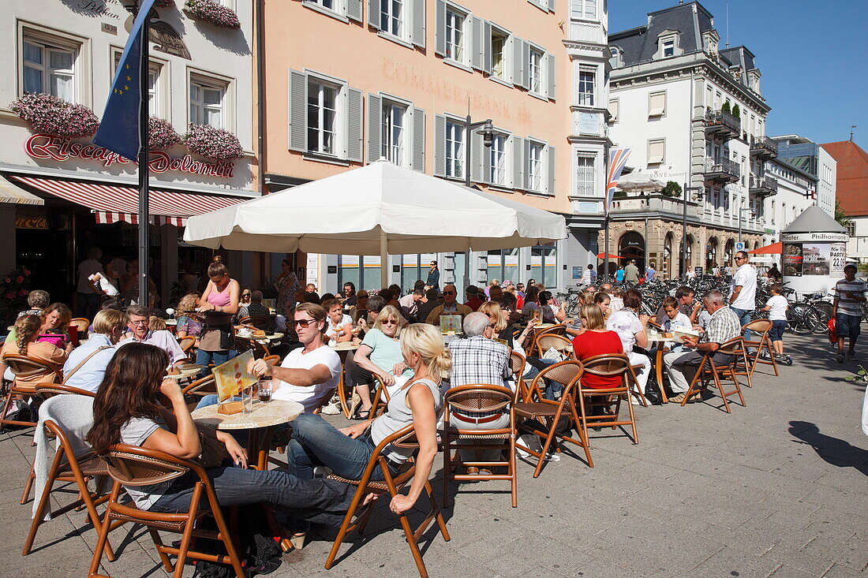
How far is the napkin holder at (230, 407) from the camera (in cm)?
363.9
